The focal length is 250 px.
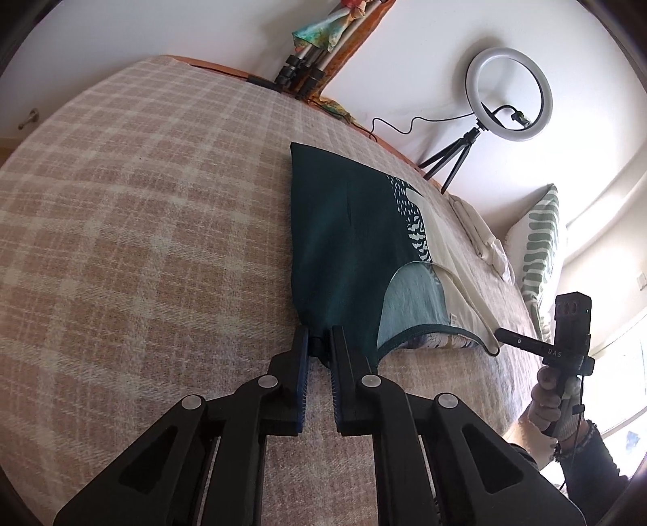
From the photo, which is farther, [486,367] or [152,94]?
[486,367]

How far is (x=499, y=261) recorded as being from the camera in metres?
0.453

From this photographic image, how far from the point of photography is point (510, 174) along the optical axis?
2.040 feet

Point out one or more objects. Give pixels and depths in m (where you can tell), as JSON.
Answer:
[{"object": "tripod", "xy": [463, 143], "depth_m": 0.472}, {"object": "scarf", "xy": [311, 35]}, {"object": "striped pillow", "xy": [542, 243]}]

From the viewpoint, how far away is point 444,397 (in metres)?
0.063

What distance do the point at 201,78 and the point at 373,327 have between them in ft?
1.307

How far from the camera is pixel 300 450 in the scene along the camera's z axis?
10.3 centimetres

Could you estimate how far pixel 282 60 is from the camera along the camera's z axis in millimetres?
358

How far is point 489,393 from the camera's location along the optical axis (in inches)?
8.77

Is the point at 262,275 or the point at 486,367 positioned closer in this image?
the point at 262,275

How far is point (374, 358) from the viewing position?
0.150 m

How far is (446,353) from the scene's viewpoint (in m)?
0.211

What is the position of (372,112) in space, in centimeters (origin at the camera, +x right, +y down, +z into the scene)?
(12.2, -35.3, 47.6)

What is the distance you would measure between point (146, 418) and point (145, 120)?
24.1 cm

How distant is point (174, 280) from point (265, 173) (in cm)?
13.1

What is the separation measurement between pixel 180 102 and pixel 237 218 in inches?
7.35

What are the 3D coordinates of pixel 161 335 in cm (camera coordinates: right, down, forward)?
(-7.6, 3.2, 10.0)

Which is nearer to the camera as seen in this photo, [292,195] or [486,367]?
[292,195]
